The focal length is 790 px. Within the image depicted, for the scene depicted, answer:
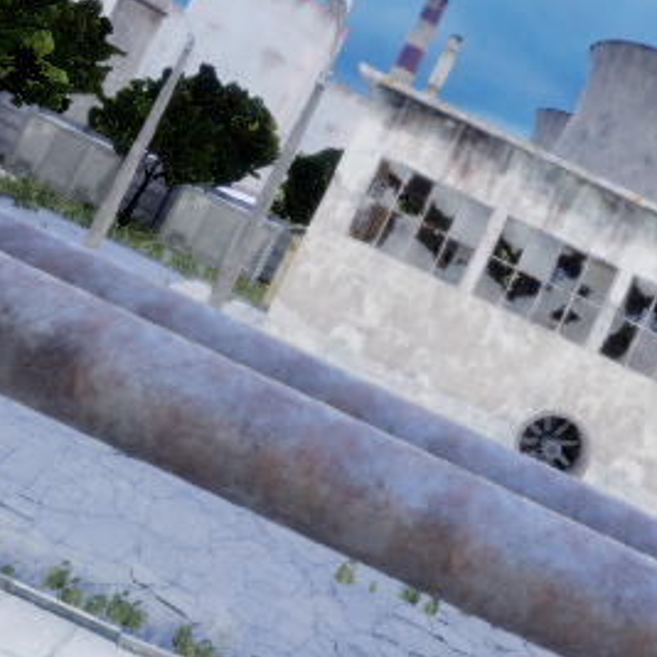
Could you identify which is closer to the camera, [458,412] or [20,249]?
[20,249]

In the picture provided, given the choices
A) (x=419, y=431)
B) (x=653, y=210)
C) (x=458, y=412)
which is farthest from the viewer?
(x=458, y=412)

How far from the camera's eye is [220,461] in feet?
12.4

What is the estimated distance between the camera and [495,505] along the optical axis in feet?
12.5

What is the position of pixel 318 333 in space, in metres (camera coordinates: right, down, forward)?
(-0.13, 0.02, 23.41)

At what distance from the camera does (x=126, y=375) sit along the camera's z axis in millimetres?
3815

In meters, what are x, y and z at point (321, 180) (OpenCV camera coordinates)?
(-0.22, -8.73, 45.57)

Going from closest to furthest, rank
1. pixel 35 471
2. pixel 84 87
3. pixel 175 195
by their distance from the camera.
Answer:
pixel 35 471
pixel 175 195
pixel 84 87

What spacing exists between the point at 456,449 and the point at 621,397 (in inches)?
766

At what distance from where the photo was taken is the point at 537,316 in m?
40.5

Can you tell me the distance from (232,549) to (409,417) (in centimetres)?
1076

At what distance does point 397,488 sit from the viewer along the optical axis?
12.3 feet

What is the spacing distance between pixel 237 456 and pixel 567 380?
20.3 m

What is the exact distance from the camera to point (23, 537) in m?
12.7

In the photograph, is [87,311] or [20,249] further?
[20,249]

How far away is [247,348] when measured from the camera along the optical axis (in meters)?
4.86

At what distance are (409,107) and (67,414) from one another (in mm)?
19956

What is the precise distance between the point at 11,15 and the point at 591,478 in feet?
87.6

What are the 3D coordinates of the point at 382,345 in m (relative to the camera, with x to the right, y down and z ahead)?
(1.71, 0.39, 23.23)

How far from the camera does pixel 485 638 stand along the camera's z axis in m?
15.6

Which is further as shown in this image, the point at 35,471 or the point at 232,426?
the point at 35,471

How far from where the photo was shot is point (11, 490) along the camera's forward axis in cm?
1377

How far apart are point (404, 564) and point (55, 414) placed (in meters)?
1.74
